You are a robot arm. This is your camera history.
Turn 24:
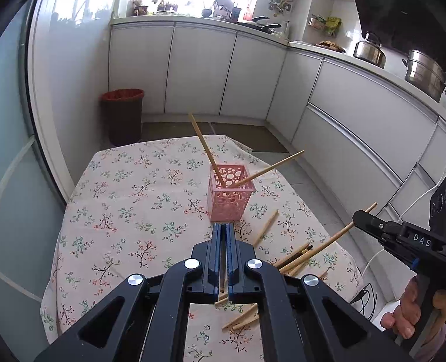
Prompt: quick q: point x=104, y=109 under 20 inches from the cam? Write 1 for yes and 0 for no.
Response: 0

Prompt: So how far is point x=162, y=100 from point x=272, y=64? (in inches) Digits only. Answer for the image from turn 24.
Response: 32.3

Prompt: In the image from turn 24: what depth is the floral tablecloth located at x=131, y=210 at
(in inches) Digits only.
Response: 13.8

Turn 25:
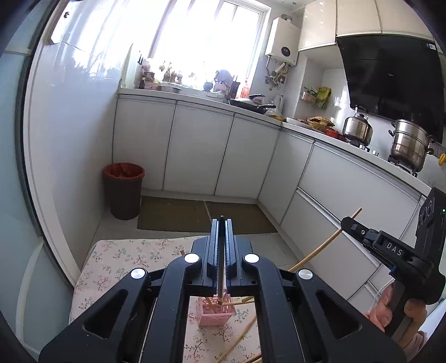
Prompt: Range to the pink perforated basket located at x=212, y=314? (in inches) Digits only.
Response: 11.1

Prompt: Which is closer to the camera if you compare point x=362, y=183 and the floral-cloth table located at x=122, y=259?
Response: floral-cloth table located at x=122, y=259

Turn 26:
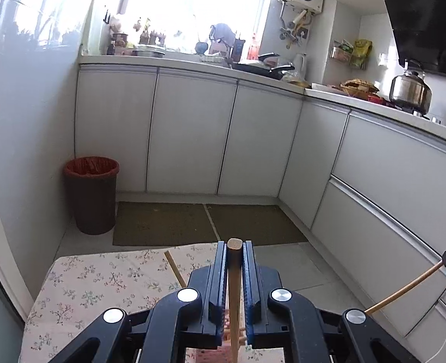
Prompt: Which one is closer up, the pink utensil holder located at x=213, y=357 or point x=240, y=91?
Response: pink utensil holder located at x=213, y=357

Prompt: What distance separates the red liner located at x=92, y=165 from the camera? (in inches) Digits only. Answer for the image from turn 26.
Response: 40.5

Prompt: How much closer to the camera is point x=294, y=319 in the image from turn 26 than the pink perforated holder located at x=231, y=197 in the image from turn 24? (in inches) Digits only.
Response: 10.3

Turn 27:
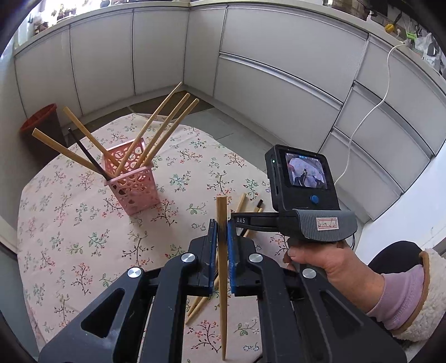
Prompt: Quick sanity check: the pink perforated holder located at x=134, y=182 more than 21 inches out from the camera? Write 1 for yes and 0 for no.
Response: 0

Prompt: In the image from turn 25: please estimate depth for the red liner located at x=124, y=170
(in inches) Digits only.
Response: 39.1

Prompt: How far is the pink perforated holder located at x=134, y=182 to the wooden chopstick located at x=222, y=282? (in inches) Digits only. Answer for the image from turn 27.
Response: 7.2

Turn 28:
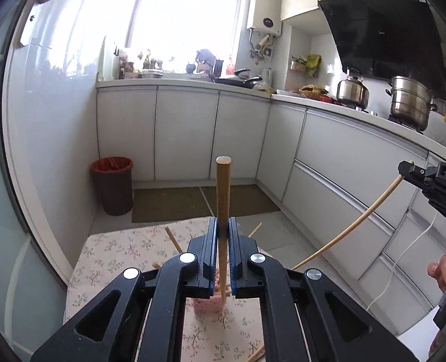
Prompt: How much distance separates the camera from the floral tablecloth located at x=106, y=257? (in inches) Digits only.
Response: 16.5

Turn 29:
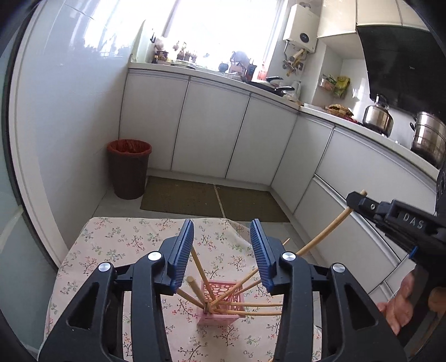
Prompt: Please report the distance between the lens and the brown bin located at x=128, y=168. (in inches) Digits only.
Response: 31.5

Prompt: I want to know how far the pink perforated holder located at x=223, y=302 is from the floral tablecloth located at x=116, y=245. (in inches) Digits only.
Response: 12.1

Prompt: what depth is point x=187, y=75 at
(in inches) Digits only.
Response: 33.9

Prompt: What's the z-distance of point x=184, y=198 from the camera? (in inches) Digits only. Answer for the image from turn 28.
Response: 48.5

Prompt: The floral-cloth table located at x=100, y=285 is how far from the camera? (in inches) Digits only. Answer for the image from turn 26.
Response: 17.6

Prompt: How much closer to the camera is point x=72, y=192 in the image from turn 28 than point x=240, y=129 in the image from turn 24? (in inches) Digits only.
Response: 28.8

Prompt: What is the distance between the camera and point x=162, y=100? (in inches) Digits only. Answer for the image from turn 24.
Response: 42.7

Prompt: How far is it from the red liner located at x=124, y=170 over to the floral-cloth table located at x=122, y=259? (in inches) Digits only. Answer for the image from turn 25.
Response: 28.5

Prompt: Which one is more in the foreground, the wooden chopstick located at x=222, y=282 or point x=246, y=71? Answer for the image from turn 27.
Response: wooden chopstick located at x=222, y=282

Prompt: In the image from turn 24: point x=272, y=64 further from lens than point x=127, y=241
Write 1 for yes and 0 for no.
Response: 1

